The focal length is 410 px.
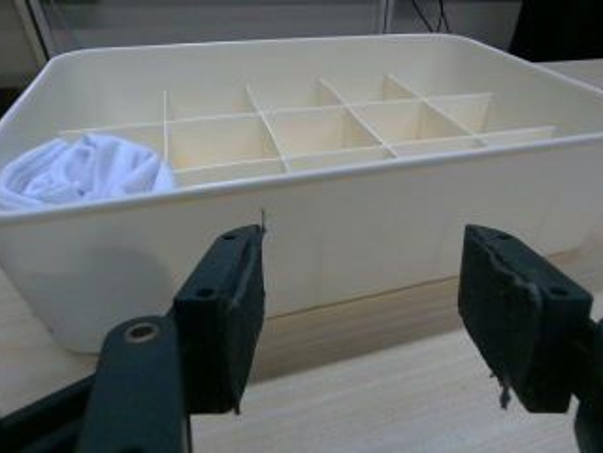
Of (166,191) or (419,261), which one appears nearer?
(166,191)

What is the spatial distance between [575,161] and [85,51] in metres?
0.291

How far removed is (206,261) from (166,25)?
1263mm

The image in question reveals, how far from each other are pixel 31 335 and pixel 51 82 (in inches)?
5.54

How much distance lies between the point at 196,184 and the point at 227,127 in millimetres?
68

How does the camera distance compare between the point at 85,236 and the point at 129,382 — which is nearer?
the point at 129,382

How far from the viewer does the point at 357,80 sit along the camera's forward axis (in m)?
0.324

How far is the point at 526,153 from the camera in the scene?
15.8 centimetres

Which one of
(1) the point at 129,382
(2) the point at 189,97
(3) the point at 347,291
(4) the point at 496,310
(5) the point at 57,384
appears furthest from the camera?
(2) the point at 189,97

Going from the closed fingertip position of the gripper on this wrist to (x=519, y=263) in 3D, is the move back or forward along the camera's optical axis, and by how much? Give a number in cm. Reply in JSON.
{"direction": "back", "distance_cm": 3.5}

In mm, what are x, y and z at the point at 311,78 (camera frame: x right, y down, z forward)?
(8, -115, 315)

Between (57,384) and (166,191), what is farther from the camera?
(57,384)

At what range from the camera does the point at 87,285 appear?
14.3 centimetres

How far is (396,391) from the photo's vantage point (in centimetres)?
14.8

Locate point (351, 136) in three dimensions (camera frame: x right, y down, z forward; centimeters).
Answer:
(3.3, -5.9, 26.6)

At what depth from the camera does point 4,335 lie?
18.3 centimetres

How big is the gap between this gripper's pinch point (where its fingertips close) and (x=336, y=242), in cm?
5.0

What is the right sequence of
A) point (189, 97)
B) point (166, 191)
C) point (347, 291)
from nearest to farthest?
point (166, 191) → point (347, 291) → point (189, 97)

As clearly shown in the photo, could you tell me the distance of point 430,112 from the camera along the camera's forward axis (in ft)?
0.890

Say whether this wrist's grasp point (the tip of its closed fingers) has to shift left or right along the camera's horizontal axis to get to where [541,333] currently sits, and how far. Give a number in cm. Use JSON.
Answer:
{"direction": "right", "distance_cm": 2.2}

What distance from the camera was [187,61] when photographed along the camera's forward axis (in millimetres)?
290

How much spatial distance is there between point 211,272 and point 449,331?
129 millimetres

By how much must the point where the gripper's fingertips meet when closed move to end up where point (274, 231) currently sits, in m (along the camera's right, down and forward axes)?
(-0.028, -0.005, 0.037)

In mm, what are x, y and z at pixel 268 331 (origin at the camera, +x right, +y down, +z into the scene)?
(-13, 43, 170)

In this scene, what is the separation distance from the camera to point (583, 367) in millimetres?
63

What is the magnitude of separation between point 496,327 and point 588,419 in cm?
2.2

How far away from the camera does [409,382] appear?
0.497ft
